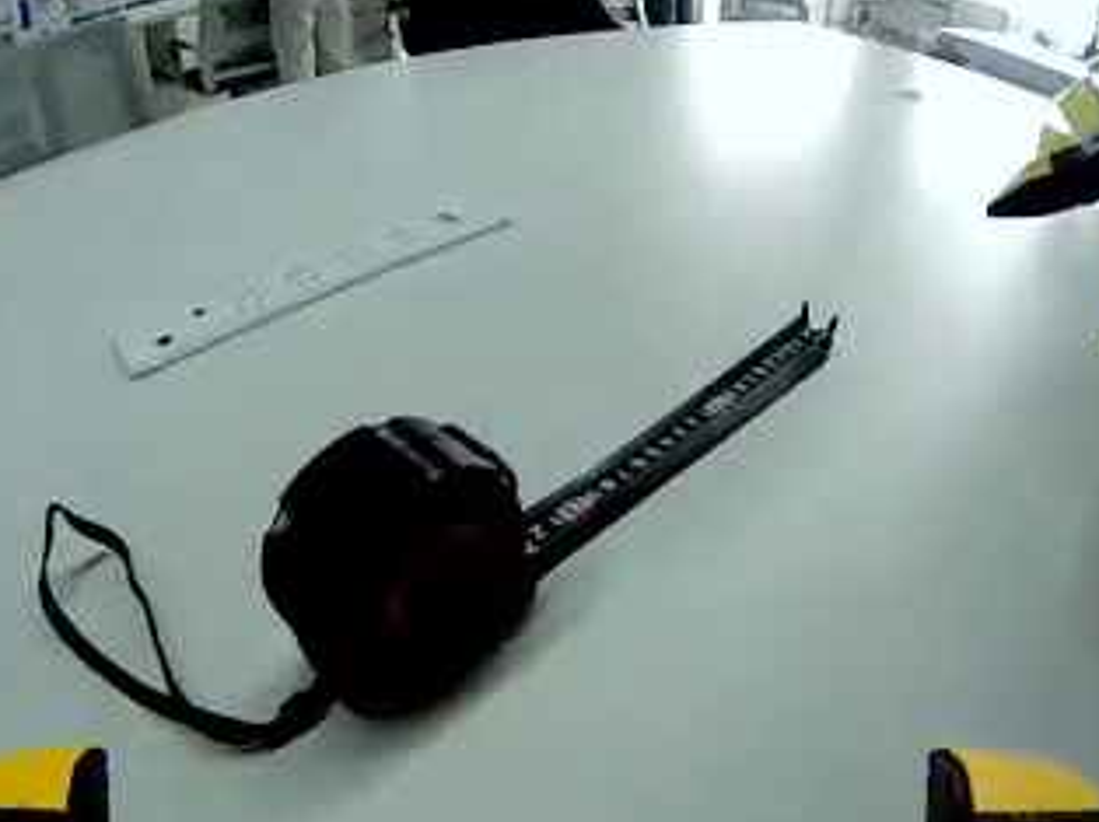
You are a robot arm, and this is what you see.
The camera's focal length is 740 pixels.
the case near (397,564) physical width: 8.4 cm
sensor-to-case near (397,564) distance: 20.2 cm
